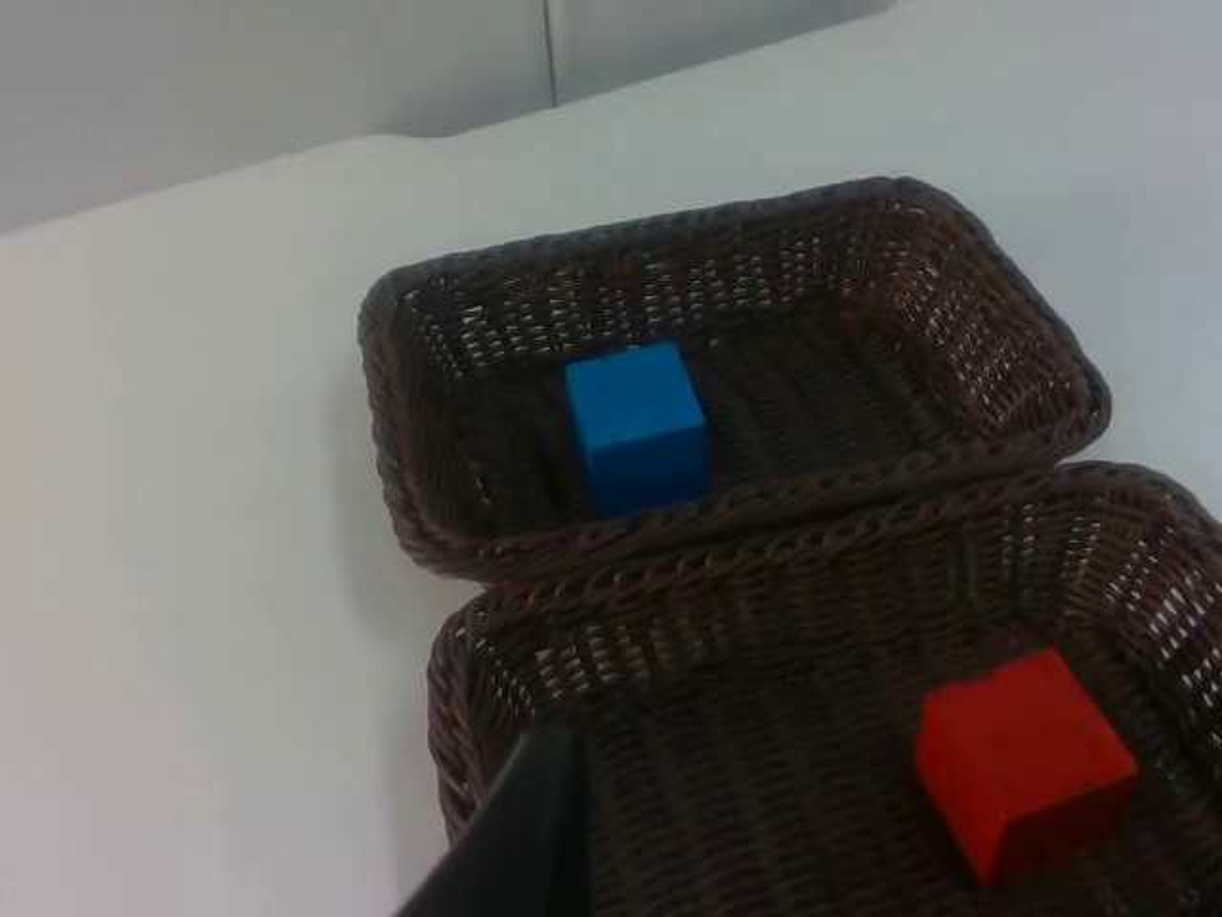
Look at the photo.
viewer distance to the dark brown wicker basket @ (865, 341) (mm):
583
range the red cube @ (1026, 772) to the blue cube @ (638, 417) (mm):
198
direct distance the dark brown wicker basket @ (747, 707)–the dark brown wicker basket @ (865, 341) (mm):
220
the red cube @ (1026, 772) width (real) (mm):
62
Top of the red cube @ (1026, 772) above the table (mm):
57
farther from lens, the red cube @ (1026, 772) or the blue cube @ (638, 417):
blue cube
